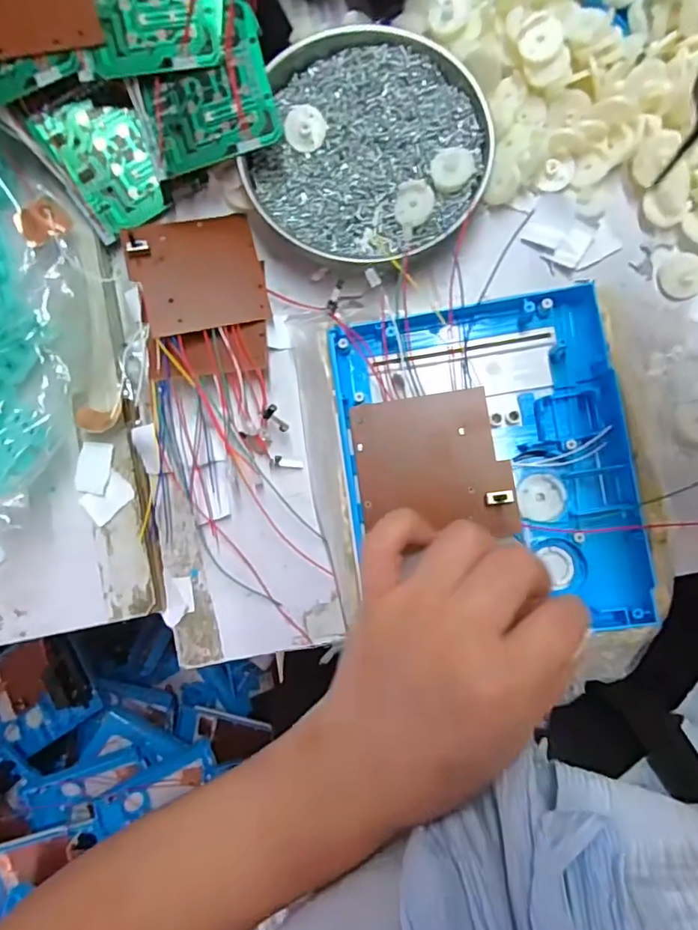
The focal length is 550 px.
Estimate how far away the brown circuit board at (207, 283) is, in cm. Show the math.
Endpoints: (130, 278), (258, 257)
True size ≈ 7.4 cm
Size in pixels = sqrt((258 - 130)^2 + (278 - 257)^2) = 130 px
Distance = focal length * true size / size in pixels = 550 * 7.4 / 130 = 31.3 cm
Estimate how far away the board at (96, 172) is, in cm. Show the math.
Endpoints: (66, 104), (154, 220)
True size ≈ 8.4 cm
Size in pixels = sqrt((154 - 66)^2 + (220 - 104)^2) = 146 px
Distance = focal length * true size / size in pixels = 550 * 8.4 / 146 = 31.6 cm
